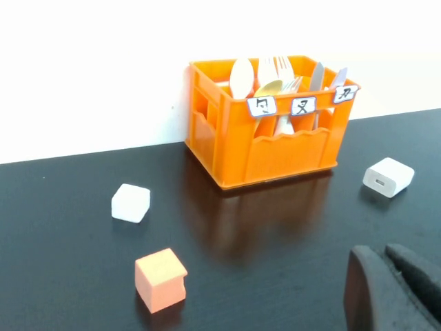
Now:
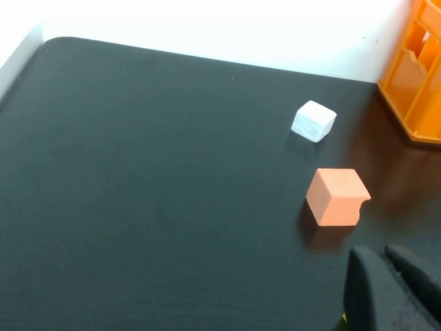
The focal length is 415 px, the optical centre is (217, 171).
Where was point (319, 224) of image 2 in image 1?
[151, 312]
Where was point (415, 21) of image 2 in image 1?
[195, 88]
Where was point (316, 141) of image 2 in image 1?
[138, 221]
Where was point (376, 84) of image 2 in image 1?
[184, 143]
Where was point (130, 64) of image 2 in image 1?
out of view
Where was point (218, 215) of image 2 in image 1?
out of view
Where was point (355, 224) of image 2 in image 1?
[184, 297]
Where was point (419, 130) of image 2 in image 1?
[225, 180]
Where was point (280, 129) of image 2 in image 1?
[101, 219]
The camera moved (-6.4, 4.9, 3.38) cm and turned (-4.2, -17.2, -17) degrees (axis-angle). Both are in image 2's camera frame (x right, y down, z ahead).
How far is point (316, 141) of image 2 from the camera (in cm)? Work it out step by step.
Same point in image 1: (138, 221)
Lens distortion: small
Without the rotation = (138, 221) rotated by (4.2, 17.2, 17) degrees = (256, 184)
Parallax in x = 256 - 316 = -60 px
Pixels from centre = 256 - 217 = 39 px
Depth = (focal length · move right - pixels from centre · move ahead) / parallax = (415 · (-6.4) - 39 · 3.38) / (-60) = (-2656 - 131.82) / (-60) = -2787.82 / (-60) = 46.5 cm
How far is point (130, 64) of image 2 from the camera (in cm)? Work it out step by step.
Same point in image 1: out of view, so can't triangulate
Estimated depth ≈ 54.7 cm
